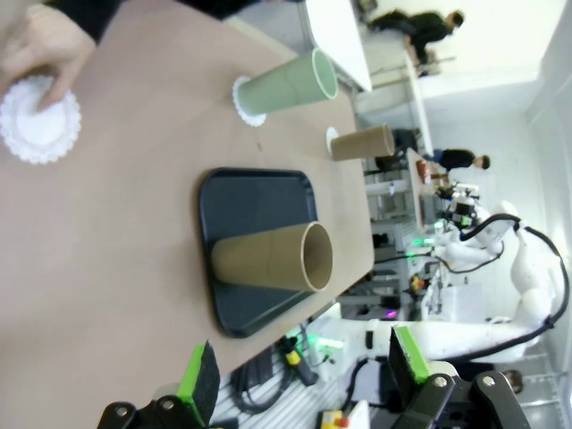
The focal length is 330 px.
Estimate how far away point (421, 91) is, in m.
3.21
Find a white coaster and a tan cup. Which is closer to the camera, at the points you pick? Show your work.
White coaster: at (38, 138), depth ≈ 25.6 cm
Tan cup: at (289, 258), depth ≈ 36.6 cm
Compare the depths: 25.6 < 36.6
Answer: white coaster
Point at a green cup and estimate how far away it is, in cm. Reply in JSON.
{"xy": [305, 80], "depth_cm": 46.6}
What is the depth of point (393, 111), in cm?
343.4
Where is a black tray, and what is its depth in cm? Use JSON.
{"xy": [243, 201], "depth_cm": 52.9}
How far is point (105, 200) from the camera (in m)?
0.32
